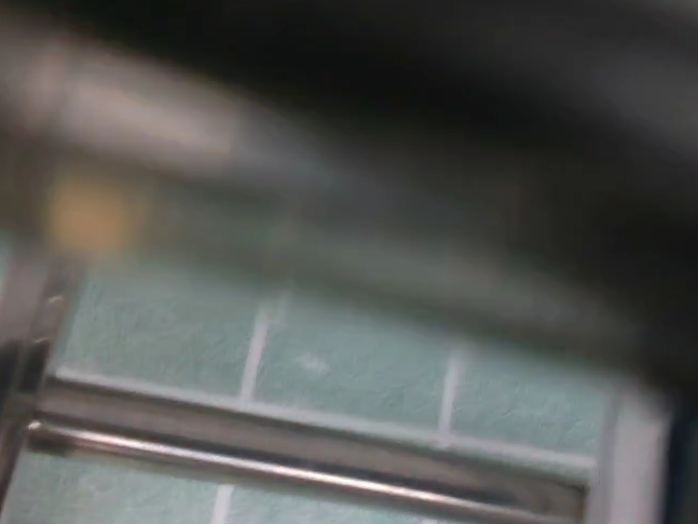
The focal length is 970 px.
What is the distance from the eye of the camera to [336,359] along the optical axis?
0.757 feet

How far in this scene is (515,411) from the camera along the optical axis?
9.34 inches

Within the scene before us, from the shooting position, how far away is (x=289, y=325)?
0.23 meters

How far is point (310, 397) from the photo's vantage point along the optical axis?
0.23 m

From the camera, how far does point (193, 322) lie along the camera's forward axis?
0.740 feet

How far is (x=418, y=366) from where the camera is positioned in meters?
0.23
